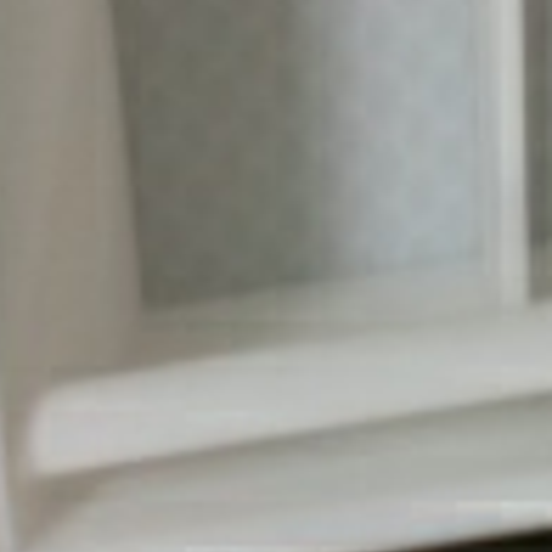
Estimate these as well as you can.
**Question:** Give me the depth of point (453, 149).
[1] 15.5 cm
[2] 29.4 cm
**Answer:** [1]

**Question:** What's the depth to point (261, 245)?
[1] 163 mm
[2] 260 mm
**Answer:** [1]

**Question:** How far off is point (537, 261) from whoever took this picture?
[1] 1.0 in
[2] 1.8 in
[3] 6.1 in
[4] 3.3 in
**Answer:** [3]

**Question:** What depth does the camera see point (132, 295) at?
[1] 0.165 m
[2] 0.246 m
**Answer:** [1]

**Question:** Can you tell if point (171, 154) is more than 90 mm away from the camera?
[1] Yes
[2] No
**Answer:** [1]

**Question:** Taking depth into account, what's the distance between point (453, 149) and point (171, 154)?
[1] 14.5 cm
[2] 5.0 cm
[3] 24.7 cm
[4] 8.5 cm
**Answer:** [2]

